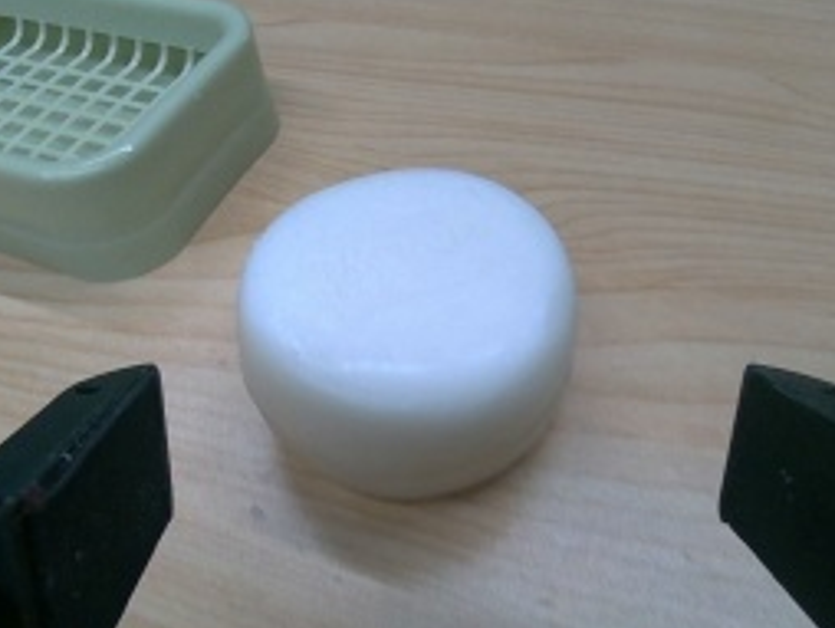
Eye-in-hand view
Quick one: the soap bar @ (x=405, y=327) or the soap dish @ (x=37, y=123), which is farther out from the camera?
The more distant is the soap dish.
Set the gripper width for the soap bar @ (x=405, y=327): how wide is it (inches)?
About 2.4 in across.
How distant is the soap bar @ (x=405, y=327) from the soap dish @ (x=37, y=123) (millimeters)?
Straight line: 146 mm.
